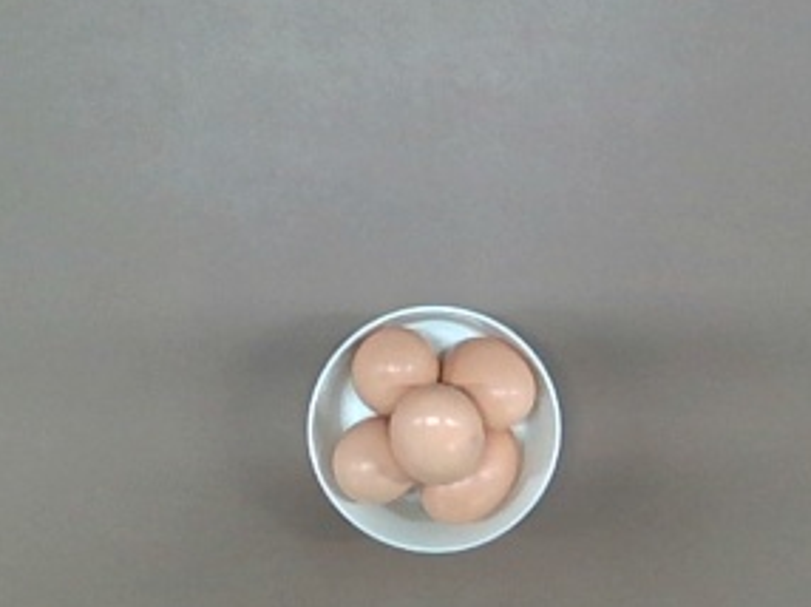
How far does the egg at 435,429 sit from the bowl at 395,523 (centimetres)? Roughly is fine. 6
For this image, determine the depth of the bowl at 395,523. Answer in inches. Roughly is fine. 21
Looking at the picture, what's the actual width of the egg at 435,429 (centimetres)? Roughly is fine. 4
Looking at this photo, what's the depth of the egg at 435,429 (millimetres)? 501
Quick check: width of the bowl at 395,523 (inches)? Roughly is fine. 5
